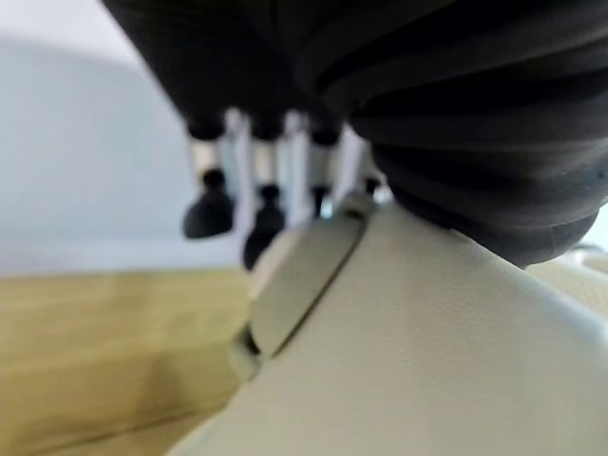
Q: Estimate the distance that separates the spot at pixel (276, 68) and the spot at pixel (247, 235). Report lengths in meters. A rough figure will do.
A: Roughly 0.06 meters in a straight line.
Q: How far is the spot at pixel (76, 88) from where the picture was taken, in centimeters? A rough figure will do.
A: Looks like 20 centimeters.
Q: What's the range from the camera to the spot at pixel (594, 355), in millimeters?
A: The depth is 54 millimeters.
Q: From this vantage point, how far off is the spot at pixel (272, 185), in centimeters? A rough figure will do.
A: 13 centimeters or so.
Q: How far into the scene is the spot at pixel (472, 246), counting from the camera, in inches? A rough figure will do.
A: Roughly 3 inches.
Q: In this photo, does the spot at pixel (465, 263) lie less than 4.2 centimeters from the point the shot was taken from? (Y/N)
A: N
